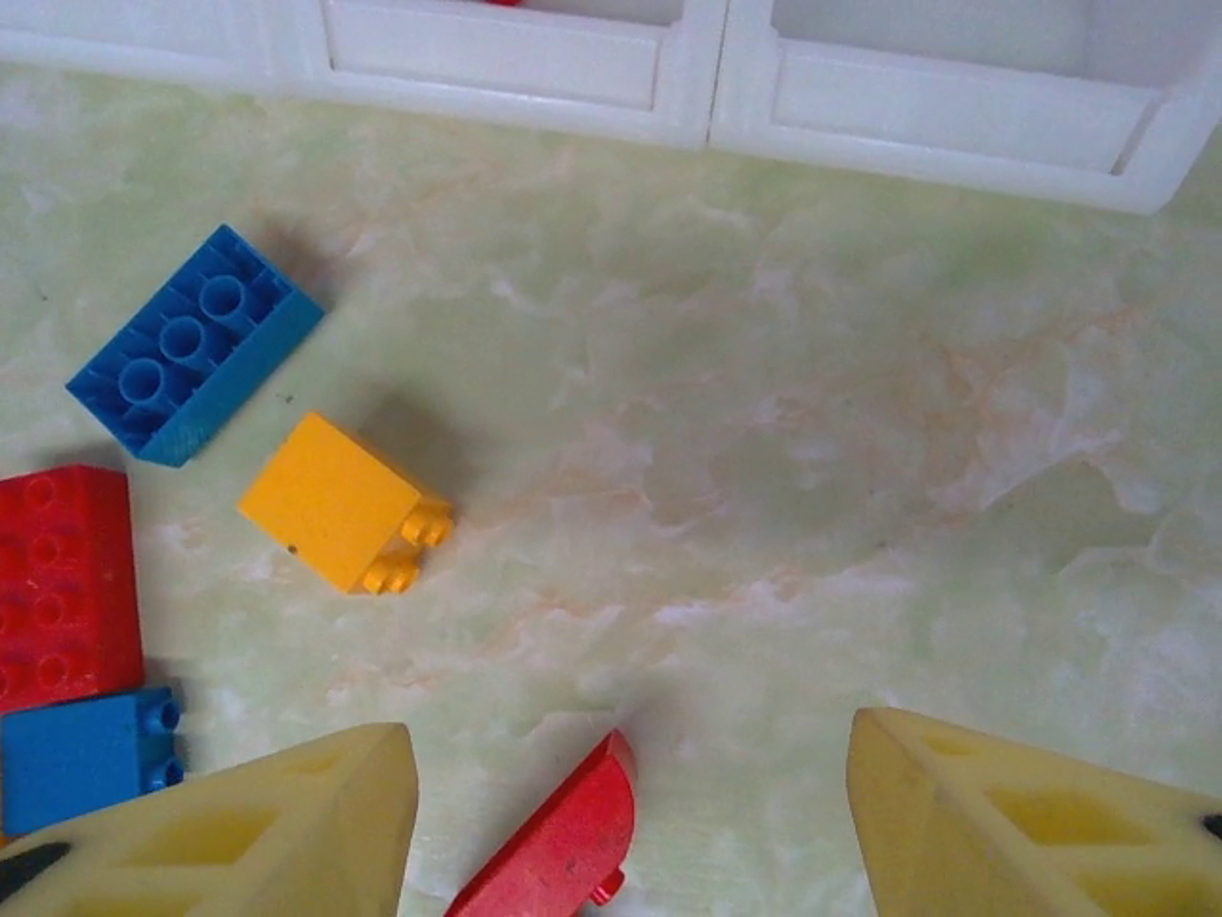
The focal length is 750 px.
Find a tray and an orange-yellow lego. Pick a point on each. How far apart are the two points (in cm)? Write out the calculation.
Tray: at (516, 67), depth ≈ 19.7 cm
Orange-yellow lego: at (344, 501), depth ≈ 18.8 cm
Offset in the image plane ≈ 12.3 cm
Depth offset = 19.7 − 18.8 = 0.9 cm
Distance = √(offset in the image plane² + depth offset²) = √(12.3² + 0.9²) = 12.3 cm
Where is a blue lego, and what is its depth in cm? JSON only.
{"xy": [191, 367], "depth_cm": 21.1}
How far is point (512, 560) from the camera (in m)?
0.215
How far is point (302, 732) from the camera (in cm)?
21.1
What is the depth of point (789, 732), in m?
0.203
